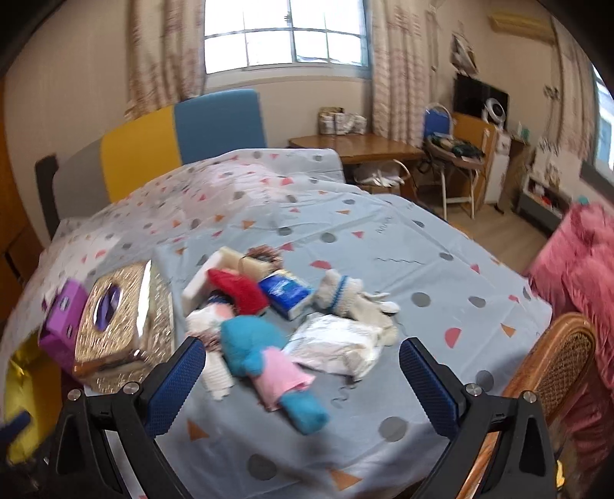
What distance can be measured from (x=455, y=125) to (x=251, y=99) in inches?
65.85

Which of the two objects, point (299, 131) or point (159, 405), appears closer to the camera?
point (159, 405)

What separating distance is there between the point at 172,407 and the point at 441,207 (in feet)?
6.237

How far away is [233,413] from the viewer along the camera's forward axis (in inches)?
8.57

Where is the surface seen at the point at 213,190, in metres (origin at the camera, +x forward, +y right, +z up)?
(0.582, -0.238, 0.208)

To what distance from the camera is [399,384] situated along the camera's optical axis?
231mm

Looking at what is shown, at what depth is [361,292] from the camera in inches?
12.05

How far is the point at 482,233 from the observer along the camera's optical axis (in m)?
1.325

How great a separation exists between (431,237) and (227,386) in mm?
459

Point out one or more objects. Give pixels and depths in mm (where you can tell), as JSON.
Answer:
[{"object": "white plastic pouch", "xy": [338, 346], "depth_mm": 247}, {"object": "wicker chair", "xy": [553, 365]}, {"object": "white textured cloth", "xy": [209, 321], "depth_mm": 257}, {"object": "cream sock toy", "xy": [345, 296], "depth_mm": 296}, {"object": "gold box", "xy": [123, 326], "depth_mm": 192}, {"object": "blue tissue pack", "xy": [284, 292], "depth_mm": 326}]

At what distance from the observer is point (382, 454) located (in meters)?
0.170

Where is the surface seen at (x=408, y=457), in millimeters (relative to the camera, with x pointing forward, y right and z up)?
(162, 108, -191)

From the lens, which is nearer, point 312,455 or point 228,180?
point 312,455

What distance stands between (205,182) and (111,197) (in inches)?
23.22

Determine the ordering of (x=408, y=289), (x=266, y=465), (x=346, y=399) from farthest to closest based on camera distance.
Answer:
1. (x=408, y=289)
2. (x=346, y=399)
3. (x=266, y=465)

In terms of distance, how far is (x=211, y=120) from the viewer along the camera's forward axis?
802 millimetres

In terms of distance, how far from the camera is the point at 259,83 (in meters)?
0.979

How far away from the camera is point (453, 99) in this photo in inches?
52.35
